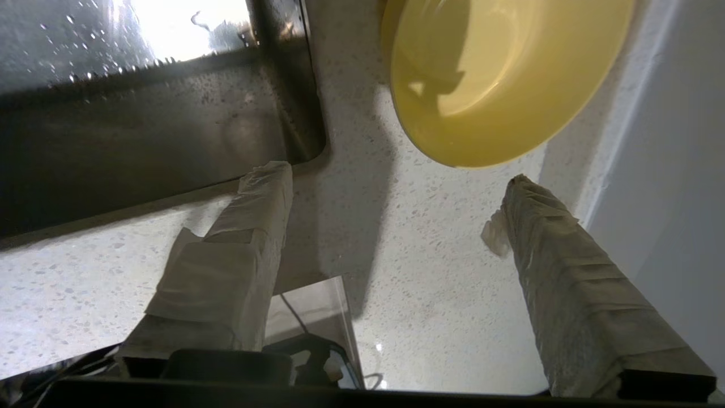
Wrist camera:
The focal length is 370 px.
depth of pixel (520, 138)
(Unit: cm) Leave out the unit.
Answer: 20.6
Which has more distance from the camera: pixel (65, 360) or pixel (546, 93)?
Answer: pixel (65, 360)
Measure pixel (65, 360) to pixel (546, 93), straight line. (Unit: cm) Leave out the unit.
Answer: 36.1
